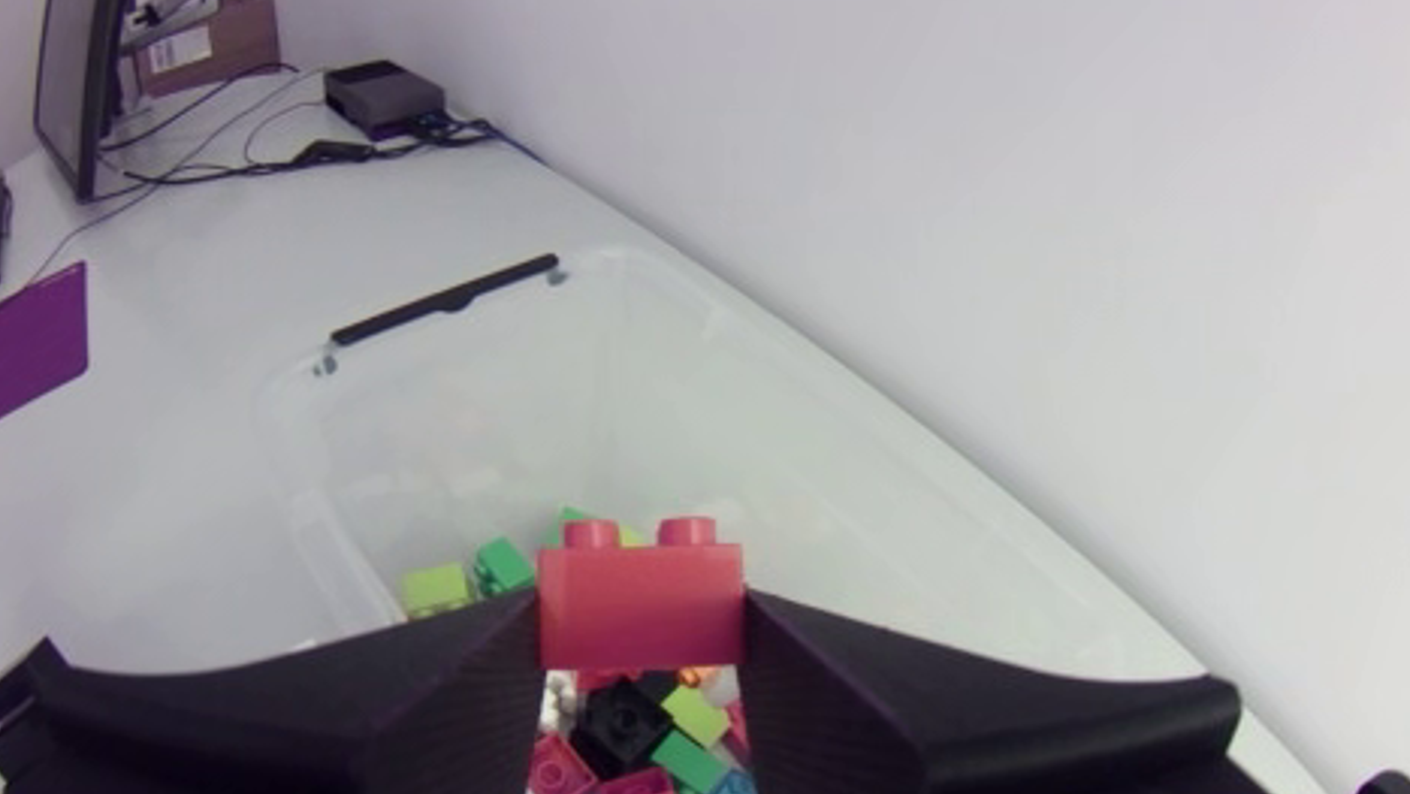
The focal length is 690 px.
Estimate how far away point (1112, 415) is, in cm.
40.0
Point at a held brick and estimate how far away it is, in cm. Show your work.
Position in the image: (641, 587)
Edge pixels: (639, 545), (642, 672)
Size in pixels = √((642 − 639)² + (672 − 545)²) = 127 px
Real size ≈ 2.0 cm
Depth = focal length × real size ÷ size in pixels = 690 × 2.0 ÷ 127 = 10.9 cm
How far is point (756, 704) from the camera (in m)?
0.089
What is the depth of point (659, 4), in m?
0.553
